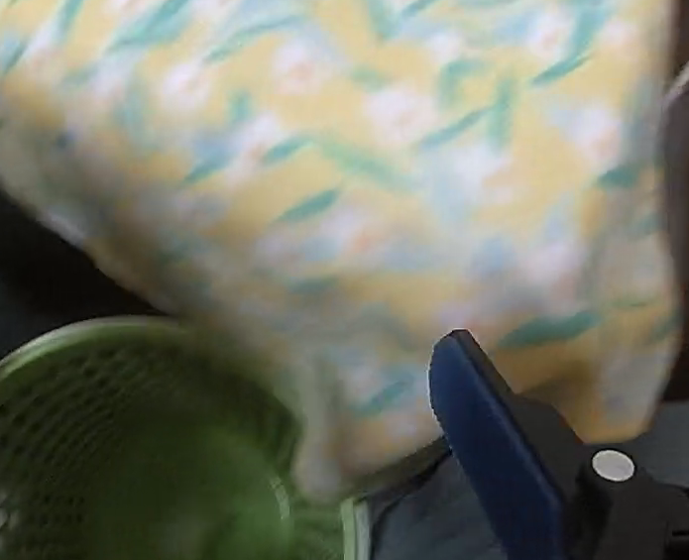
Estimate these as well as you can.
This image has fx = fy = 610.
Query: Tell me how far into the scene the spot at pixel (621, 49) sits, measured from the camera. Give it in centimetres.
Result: 17.2 cm
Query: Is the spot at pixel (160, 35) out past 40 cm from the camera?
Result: no
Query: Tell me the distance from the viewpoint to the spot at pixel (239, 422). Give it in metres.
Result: 0.561 m
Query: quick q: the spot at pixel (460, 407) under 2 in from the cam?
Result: no
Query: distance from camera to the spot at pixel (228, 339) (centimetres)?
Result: 31.0 cm
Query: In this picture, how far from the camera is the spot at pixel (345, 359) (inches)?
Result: 8.3 in
